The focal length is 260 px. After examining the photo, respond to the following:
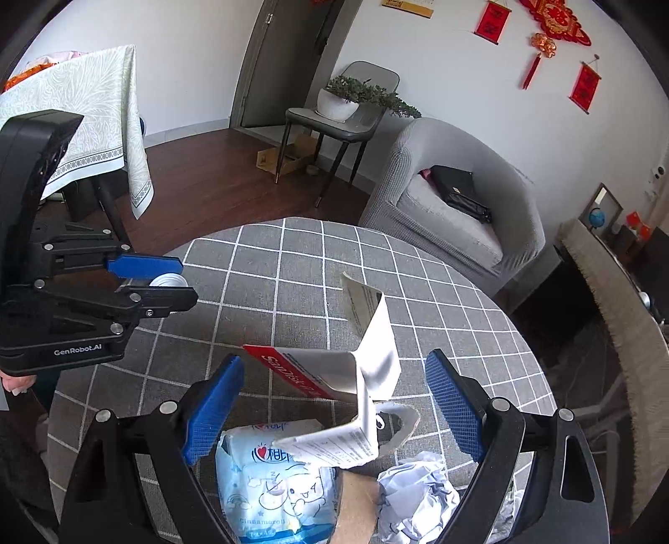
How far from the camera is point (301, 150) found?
5.207ft

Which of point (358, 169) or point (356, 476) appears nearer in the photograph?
point (356, 476)

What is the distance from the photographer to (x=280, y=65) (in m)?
1.69

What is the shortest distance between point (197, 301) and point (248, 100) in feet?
7.79

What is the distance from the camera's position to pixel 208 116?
1.61 meters

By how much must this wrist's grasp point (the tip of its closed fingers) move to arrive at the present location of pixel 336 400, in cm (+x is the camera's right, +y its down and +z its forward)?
(0.1, 3.5, 1.4)

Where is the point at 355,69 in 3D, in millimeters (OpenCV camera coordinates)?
(128, -1259, 1131)

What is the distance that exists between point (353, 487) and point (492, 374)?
0.19 meters

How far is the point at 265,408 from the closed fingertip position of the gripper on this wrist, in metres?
0.06

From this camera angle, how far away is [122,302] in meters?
0.10

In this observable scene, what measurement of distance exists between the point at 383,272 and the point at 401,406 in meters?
0.14

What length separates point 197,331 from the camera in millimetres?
153

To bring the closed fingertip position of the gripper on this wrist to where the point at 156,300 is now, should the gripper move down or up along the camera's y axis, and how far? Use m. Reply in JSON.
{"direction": "up", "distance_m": 0.026}

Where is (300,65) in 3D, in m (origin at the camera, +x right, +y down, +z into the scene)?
(-0.327, -2.109, 1.826)

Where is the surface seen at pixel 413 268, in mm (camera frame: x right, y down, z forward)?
(89, -16, 277)

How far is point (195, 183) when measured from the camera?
1140mm

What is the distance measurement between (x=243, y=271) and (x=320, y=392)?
116mm

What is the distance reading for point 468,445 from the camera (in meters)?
0.07

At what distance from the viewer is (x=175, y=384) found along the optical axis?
124 mm

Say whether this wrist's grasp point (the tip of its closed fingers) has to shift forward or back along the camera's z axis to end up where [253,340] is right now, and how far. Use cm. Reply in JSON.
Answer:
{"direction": "forward", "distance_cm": 3.5}

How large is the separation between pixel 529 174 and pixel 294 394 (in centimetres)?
156.7

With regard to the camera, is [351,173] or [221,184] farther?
[351,173]

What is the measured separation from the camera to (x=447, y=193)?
96.6cm

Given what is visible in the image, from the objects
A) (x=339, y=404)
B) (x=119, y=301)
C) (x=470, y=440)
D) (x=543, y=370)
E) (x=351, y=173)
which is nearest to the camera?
(x=470, y=440)

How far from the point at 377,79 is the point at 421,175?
0.65 metres

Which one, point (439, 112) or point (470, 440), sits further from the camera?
point (439, 112)

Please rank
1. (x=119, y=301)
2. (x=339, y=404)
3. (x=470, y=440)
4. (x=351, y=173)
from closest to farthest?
1. (x=470, y=440)
2. (x=119, y=301)
3. (x=339, y=404)
4. (x=351, y=173)
